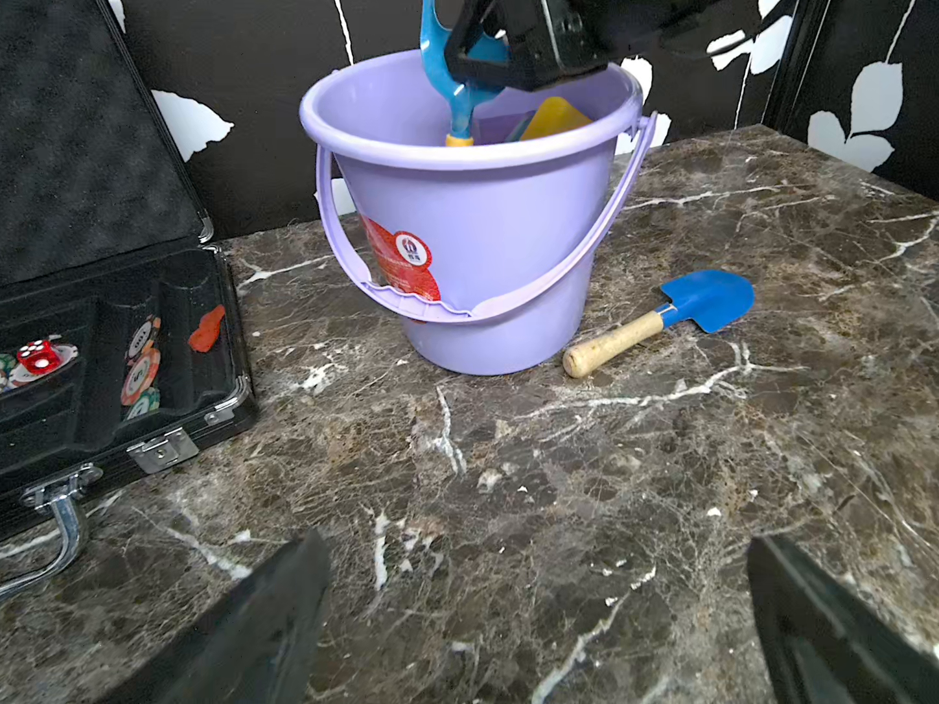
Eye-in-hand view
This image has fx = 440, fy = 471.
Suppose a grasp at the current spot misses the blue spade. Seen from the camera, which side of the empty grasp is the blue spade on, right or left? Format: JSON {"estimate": "right"}
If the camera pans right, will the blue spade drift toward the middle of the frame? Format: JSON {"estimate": "yes"}
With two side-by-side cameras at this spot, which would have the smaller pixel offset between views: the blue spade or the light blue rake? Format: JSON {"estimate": "the blue spade"}
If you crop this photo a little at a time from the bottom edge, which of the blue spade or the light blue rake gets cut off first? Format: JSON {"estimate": "the blue spade"}
